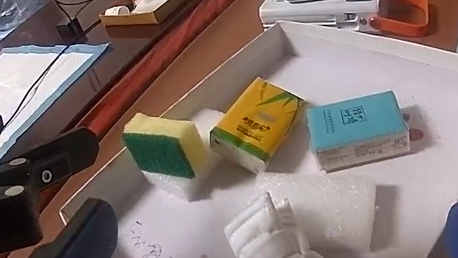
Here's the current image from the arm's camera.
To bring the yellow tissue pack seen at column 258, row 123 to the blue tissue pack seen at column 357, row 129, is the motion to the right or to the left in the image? Right.
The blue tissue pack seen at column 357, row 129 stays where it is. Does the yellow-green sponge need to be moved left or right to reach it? Right.
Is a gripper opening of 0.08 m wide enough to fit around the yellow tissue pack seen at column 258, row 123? Yes.
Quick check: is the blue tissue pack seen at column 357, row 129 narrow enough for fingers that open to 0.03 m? No.
